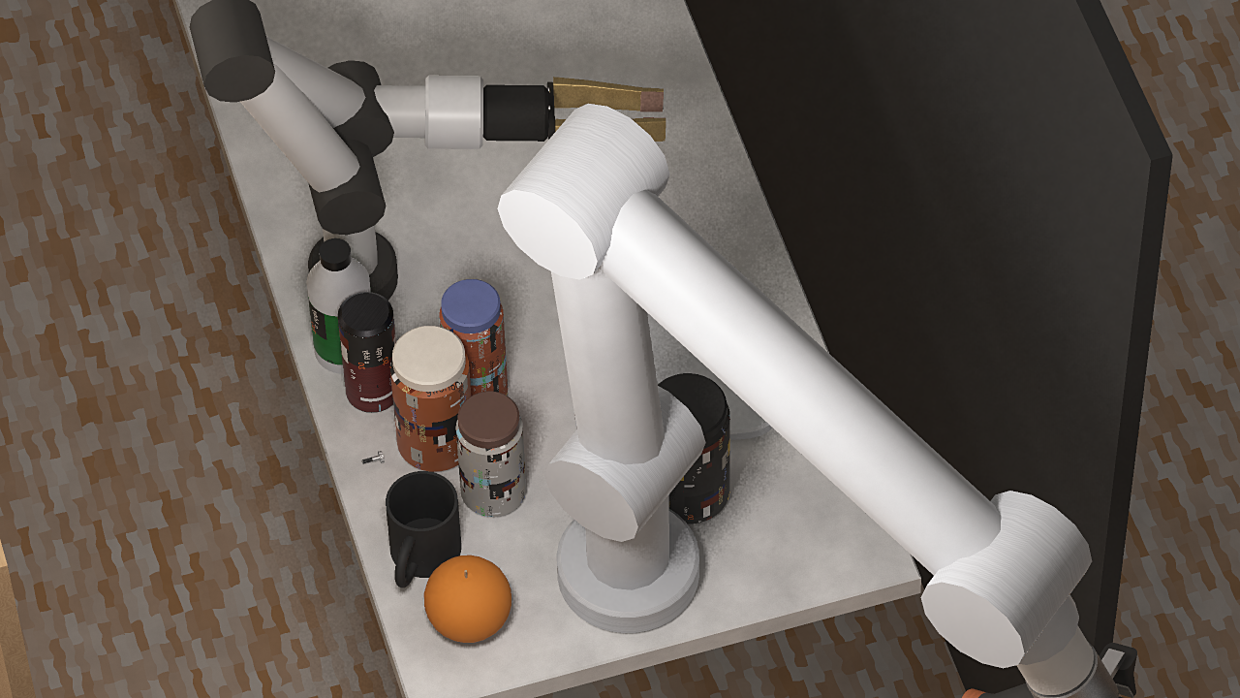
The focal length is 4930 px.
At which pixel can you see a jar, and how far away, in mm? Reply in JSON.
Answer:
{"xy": [428, 396], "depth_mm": 4635}

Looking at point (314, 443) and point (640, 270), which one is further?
point (314, 443)

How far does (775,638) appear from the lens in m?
5.52

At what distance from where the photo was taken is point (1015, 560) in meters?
4.16

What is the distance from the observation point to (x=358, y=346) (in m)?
4.69

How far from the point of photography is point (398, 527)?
15.143ft

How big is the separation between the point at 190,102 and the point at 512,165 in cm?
111.0

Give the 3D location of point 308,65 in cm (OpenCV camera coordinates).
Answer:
(-29.3, -26.6, 463.3)

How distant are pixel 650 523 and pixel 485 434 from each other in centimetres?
18.6

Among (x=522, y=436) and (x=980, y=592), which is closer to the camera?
(x=980, y=592)

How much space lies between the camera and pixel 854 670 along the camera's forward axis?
18.035 ft

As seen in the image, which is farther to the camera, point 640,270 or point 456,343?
point 456,343

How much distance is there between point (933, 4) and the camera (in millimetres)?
4823

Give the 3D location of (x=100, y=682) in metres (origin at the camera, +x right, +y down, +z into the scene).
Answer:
(-0.580, 0.371, 5.504)

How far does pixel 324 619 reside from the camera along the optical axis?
18.197 feet

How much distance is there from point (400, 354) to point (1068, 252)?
633mm

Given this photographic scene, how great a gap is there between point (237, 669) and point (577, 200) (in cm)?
149.3

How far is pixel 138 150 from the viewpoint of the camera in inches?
233.78
